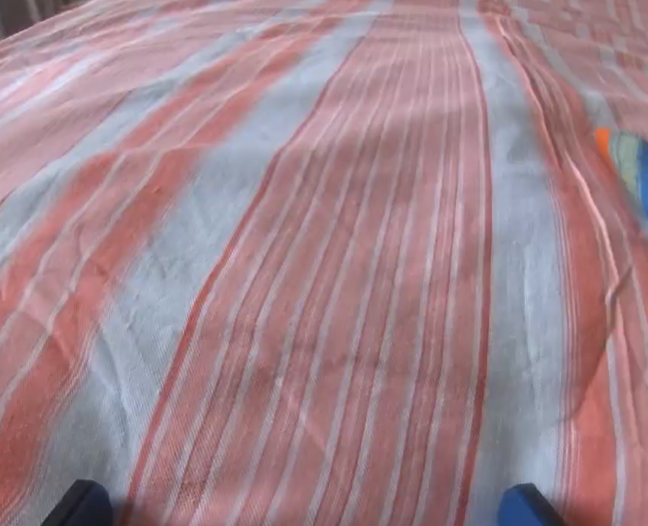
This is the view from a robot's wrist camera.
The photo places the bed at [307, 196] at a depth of 166 millimetres.
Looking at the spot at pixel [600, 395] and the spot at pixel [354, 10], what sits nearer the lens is the spot at pixel [600, 395].
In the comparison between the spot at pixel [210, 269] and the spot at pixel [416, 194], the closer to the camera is the spot at pixel [210, 269].
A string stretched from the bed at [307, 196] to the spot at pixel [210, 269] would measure 47 millimetres.
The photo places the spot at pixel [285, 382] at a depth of 110 millimetres.
